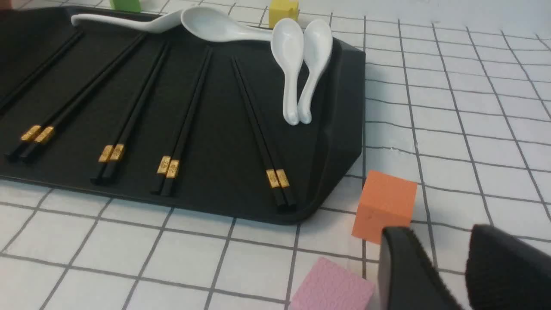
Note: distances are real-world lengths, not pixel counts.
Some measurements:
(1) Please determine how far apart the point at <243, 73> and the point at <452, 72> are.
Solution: 26.0 cm
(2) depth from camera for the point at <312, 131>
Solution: 38.2 cm
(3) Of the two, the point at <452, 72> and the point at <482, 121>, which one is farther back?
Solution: The point at <452, 72>
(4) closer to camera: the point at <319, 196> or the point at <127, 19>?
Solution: The point at <319, 196>
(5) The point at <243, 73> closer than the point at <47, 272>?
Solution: No
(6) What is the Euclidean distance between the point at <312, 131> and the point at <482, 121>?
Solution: 18.6 cm
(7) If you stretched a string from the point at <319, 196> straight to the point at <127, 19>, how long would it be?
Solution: 40.7 cm
